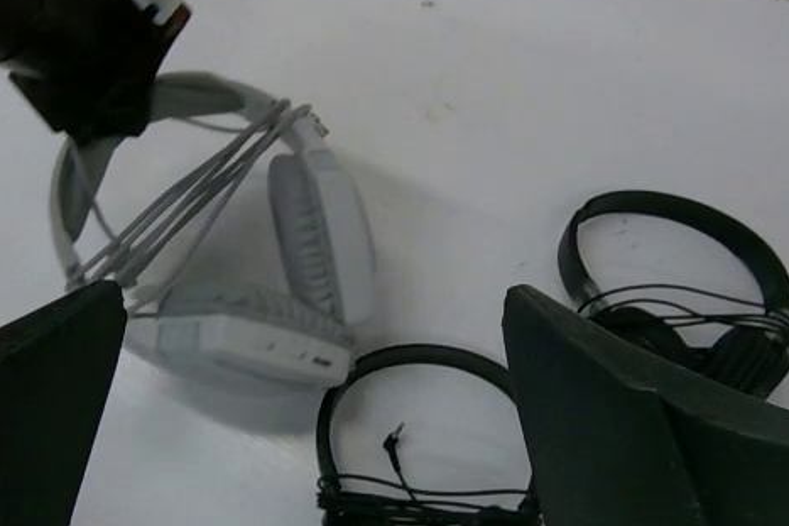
the headphones near (x=750, y=357) lateral side ... Right
estimated depth of the headphones near (x=750, y=357) ... 39.8 cm
